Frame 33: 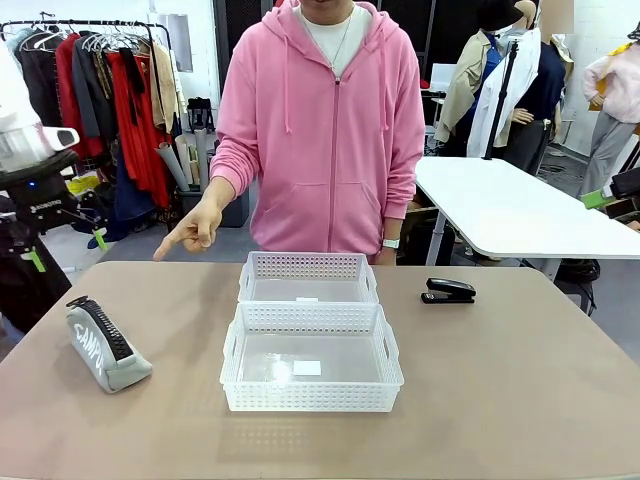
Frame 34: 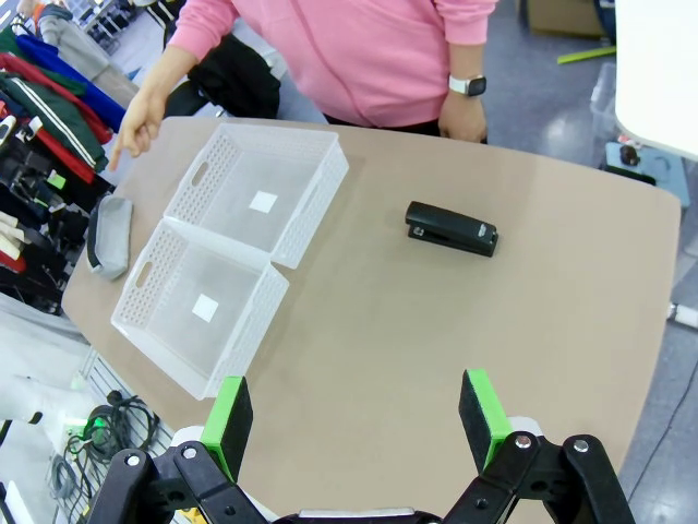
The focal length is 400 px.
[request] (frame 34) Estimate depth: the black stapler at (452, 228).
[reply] 46.7 cm or so.
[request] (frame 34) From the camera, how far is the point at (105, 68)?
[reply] The depth is 204.0 cm.
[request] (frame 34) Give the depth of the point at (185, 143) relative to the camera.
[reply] It's roughly 87.4 cm from the lens.
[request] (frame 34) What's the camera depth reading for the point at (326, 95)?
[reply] Somewhere near 68.6 cm.
